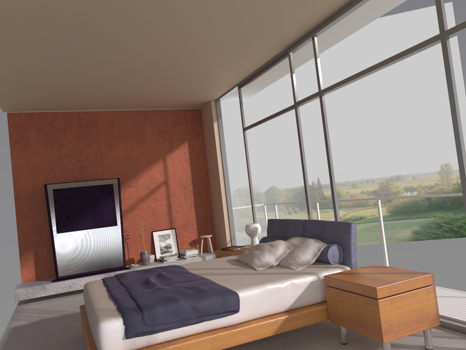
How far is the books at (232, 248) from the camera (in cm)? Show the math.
Opposite edges: (221, 248), (246, 247)
True size ≈ 36.6 cm
Size in pixels = √((246 - 221)² + (248 - 247)²) = 25 px
Focal length ≈ 400 px
Distance from the camera = focal length × true size / size in pixels = 400 × 36.6 / 25 = 585.6 cm
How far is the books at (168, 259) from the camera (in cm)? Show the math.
Opposite edges: (161, 259), (177, 257)
True size ≈ 29.1 cm
Size in pixels = √((177 - 161)² + (259 - 257)²) = 16 px
Distance from the camera = focal length × true size / size in pixels = 400 × 29.1 / 16 = 727.5 cm
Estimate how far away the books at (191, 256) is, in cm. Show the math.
Opposite edges: (183, 257), (198, 255)
True size ≈ 27.7 cm
Size in pixels = √((198 - 183)² + (257 - 255)²) = 15 px
Distance from the camera = focal length × true size / size in pixels = 400 × 27.7 / 15 = 738.7 cm
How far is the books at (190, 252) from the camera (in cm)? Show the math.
Opposite edges: (180, 252), (198, 250)
True size ≈ 32.9 cm
Size in pixels = √((198 - 180)² + (252 - 250)²) = 18 px
Distance from the camera = focal length × true size / size in pixels = 400 × 32.9 / 18 = 731.1 cm
